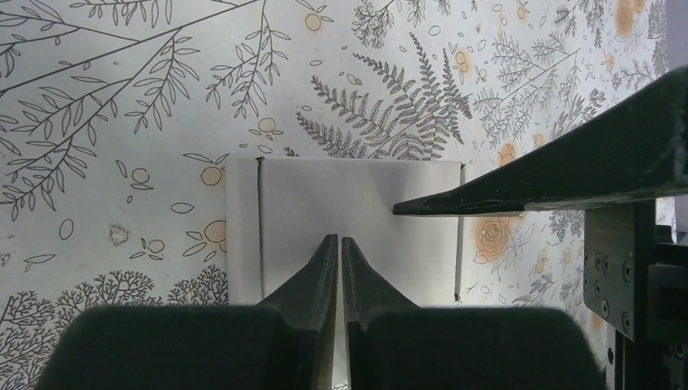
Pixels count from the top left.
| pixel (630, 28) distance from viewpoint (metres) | 0.36 |
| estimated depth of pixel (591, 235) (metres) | 0.14 |
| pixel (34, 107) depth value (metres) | 0.12 |
